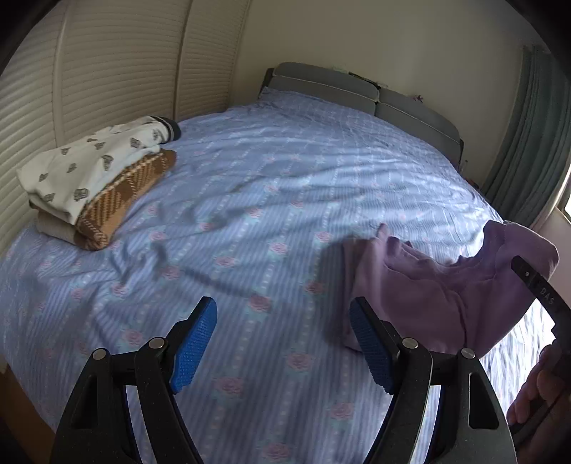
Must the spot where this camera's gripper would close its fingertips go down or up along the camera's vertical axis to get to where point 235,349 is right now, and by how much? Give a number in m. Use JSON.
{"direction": "down", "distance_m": 0.061}

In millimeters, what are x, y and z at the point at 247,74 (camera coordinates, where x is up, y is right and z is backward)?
(1671, -353, -1697)

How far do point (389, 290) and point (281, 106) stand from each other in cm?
129.3

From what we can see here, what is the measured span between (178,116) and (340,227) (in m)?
1.560

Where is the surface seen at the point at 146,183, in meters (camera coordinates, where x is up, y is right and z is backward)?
(0.096, -0.221, -0.299)

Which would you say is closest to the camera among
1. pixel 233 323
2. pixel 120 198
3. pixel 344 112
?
pixel 233 323

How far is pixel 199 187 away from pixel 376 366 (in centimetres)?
34.9

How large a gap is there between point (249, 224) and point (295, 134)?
50.5 centimetres

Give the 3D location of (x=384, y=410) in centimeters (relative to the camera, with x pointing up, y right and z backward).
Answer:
(-16.5, 10.1, -15.1)

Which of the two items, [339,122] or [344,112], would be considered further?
[344,112]

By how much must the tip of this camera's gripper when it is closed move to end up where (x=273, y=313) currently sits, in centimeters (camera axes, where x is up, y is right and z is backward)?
(-3.5, -0.8, -7.9)

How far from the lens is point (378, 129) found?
1141 mm

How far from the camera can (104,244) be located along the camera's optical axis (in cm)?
21.7

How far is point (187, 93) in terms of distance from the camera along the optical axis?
1.239 metres

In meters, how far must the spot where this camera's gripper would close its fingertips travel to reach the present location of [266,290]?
0.098

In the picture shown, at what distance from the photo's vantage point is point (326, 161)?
508 mm

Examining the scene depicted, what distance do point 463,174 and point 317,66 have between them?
6.095ft

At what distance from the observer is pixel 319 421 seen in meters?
0.140

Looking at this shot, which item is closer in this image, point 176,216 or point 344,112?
point 176,216

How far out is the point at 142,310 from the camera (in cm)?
18.1

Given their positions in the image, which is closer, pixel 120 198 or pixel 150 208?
pixel 120 198

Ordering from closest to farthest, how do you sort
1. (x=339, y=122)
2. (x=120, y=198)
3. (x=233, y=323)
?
1. (x=233, y=323)
2. (x=120, y=198)
3. (x=339, y=122)

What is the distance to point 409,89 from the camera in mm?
1429

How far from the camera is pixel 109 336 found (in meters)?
0.150

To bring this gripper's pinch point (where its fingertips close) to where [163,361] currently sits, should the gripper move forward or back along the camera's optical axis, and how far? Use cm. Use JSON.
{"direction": "back", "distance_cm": 6.7}

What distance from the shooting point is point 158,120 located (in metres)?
0.303

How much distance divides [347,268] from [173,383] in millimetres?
243
